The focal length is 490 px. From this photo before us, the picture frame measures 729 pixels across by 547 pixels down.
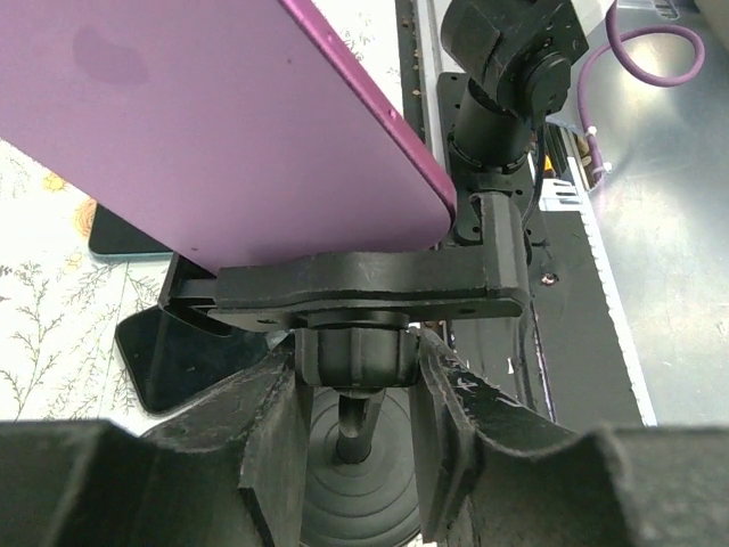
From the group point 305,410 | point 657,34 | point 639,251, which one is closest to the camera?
point 305,410

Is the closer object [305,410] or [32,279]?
[305,410]

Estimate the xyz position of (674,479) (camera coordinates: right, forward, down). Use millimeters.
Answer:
(20, 31, 13)

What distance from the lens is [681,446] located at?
32mm

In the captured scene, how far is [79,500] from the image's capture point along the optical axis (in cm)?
3.5

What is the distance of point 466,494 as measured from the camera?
0.251 feet

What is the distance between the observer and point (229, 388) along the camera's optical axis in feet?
0.31

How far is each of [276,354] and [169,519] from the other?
0.07 meters

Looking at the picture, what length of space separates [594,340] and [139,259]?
1.066 feet

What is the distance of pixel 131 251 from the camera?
347 millimetres

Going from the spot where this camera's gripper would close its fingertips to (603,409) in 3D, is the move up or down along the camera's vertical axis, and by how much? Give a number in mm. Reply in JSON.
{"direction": "down", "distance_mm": 67}

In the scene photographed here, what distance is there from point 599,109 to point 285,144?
0.46m

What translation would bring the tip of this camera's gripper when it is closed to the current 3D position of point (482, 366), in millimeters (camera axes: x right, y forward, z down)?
(77, 174, 41)

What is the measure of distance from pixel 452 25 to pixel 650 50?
336mm

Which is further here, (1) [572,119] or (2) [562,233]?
(1) [572,119]

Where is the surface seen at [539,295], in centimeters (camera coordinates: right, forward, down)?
(12.7, 35.1, 1.6)

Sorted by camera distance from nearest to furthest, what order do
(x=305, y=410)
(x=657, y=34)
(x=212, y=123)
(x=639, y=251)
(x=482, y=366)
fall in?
(x=212, y=123) < (x=305, y=410) < (x=482, y=366) < (x=639, y=251) < (x=657, y=34)

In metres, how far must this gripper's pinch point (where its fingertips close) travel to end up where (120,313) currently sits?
0.24

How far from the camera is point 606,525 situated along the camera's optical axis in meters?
0.04

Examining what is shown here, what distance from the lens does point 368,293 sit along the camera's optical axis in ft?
0.35

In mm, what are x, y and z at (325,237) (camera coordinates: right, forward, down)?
(-9, 119, -9)

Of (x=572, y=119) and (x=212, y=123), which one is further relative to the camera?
(x=572, y=119)

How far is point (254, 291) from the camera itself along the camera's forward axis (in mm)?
114

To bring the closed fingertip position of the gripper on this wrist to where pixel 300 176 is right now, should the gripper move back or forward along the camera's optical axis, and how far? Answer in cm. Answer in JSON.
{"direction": "back", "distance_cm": 4.2}

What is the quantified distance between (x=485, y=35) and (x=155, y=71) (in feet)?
0.89

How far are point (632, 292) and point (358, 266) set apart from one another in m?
0.33

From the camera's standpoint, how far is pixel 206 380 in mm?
300
